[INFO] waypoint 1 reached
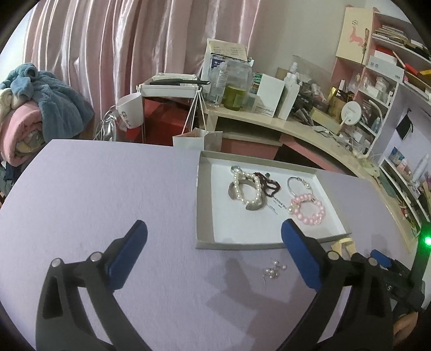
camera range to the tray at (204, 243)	19.0 cm
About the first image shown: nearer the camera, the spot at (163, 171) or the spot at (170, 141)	the spot at (163, 171)
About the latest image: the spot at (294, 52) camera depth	76.0 cm
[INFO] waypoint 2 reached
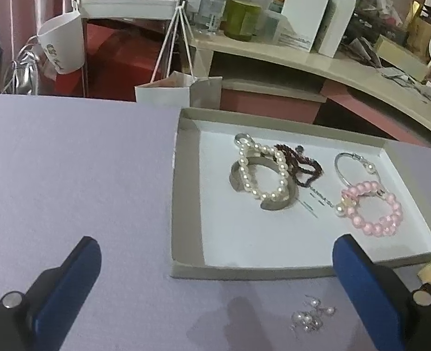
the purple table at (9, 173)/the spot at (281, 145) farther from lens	the spot at (281, 145)
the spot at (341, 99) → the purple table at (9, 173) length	75.8 cm
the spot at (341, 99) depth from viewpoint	71.1 cm
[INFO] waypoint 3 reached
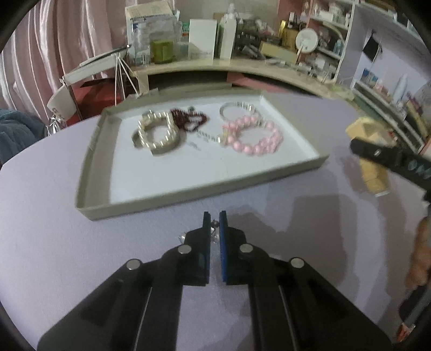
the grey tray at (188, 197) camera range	15.3 cm
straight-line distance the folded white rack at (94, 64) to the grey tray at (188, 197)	53.8 cm
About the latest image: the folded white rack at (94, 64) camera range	32.2 cm
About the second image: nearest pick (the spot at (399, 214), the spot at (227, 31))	the spot at (399, 214)
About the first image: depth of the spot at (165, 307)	13.7 cm
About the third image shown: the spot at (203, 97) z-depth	27.2 cm
